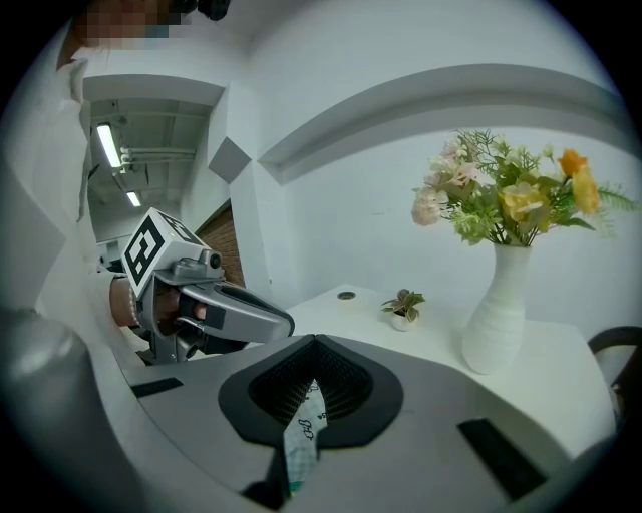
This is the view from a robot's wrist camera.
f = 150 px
Estimate how far from the lens the point at (237, 251) is. [cm]
=> 147.4 cm
Would the point at (177, 274) be farther from the viewpoint than the point at (308, 329)?
=> no
Could you estimate how far the point at (194, 283) is from the camera? [cm]
=> 11.9 cm
delta depth the point at (240, 202) vs the point at (396, 364)? [cm]
=> 80.6 cm
